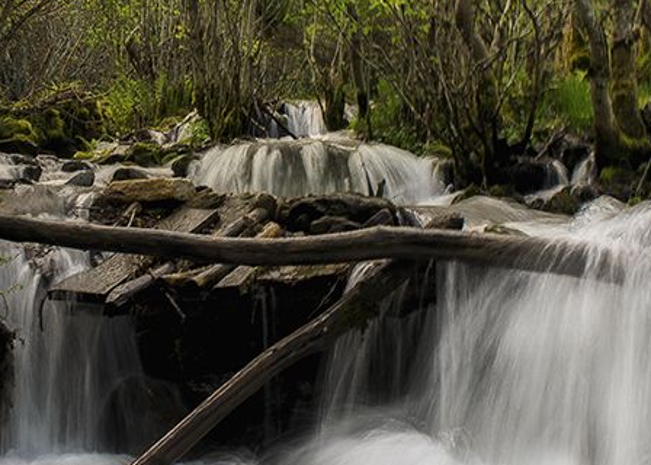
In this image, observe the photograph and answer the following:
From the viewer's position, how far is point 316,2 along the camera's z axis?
51.3 feet

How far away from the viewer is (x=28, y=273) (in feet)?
28.2

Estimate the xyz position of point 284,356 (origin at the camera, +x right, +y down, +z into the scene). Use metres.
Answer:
(-0.26, 0.75, 6.81)

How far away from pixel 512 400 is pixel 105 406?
117 inches

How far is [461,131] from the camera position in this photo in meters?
12.8

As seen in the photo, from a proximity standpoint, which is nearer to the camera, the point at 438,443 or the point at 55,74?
the point at 438,443

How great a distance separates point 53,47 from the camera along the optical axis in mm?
23219

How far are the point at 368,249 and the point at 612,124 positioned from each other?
5.69 m

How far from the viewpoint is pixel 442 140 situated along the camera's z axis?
14.0 meters

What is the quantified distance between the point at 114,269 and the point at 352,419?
6.73ft

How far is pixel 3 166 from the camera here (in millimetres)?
12976

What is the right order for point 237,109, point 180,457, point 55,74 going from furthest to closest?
point 55,74 → point 237,109 → point 180,457

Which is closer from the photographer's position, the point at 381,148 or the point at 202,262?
the point at 202,262

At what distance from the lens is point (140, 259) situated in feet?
26.9

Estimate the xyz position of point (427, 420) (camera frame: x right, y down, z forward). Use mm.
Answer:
(690, 1292, 7872)

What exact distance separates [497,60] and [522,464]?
20.5ft

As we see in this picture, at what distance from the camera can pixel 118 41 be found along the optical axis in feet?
75.3

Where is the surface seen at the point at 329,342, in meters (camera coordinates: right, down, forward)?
(0.01, 0.69, 7.09)

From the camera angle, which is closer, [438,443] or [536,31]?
[438,443]

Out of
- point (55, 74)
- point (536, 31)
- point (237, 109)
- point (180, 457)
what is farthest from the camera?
point (55, 74)

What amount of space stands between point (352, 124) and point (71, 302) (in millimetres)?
9926

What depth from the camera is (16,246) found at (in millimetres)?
8871

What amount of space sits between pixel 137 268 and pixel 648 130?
6.93m
